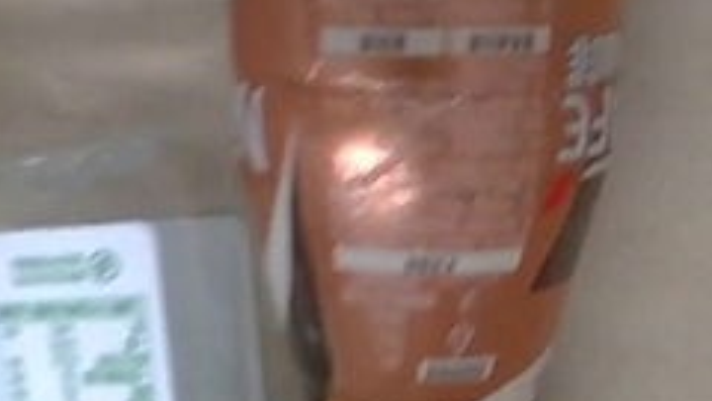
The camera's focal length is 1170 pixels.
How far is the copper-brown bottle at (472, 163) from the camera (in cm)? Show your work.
Real size ≈ 5.1 cm
Edges: (244, 163), (603, 163)
Size in pixels = 603 − 244 = 359 px
Distance from the camera = focal length × real size ÷ size in pixels = 1170 × 5.1 ÷ 359 = 16.6 cm
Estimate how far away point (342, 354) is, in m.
0.17
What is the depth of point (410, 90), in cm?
15.4
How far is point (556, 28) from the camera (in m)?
0.15
